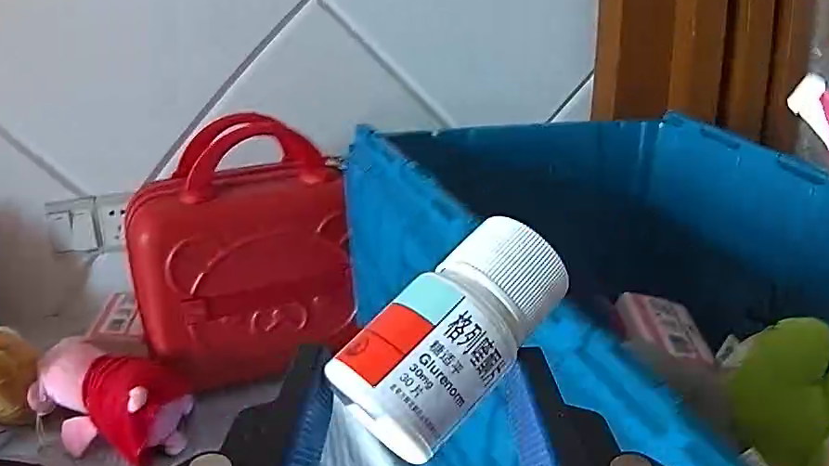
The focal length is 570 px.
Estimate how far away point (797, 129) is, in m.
0.939
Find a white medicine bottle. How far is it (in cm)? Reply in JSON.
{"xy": [449, 339], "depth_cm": 11.0}
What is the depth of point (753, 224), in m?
0.520
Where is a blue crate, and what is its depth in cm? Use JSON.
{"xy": [649, 181], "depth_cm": 65.9}
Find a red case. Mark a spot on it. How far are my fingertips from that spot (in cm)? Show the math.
Where the fingertips would meet: at (411, 363), depth ~ 13.1 cm
Red case: at (240, 265), depth ~ 56.3 cm
Ahead = object depth - fingertip depth = 56.3 - 13.1 = 43.2 cm
Right of the fingertips ~ -17.5 cm
Down from the fingertips ~ 1.6 cm
Distance = sqrt(ahead**2 + right**2 + down**2) = sqrt(43.2**2 + (-17.5)**2 + 1.6**2) = 46.6 cm
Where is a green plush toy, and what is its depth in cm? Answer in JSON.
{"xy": [788, 385], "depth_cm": 36.0}
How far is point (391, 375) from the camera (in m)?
0.103
